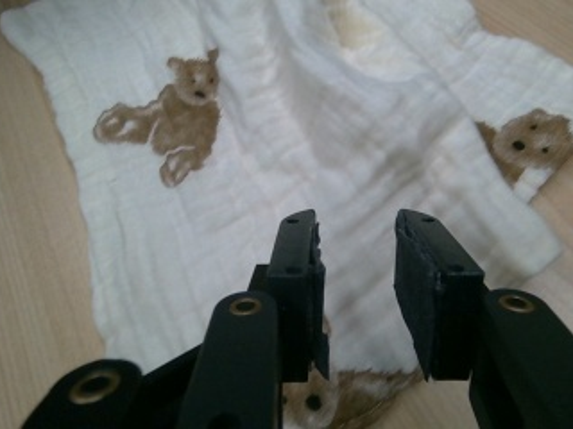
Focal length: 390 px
Query: How far off is pixel x=464, y=56 from whoever took this picture in cm?
Result: 18.4 cm
Query: distance from pixel x=500, y=383 to pixel x=154, y=47 in cm?
Result: 23.2 cm
Query: Is pixel x=102, y=43 more remote from the camera than pixel x=42, y=360?
Result: yes
Query: I want to know how far pixel x=500, y=383 is from the camera. [cm]
Result: 6.1 cm
Query: Quick one: pixel x=154, y=47 nearer the lens than pixel x=393, y=238?
Result: no
Query: Is pixel x=51, y=294 less than 35 cm away from where the picture was taken?
Result: yes
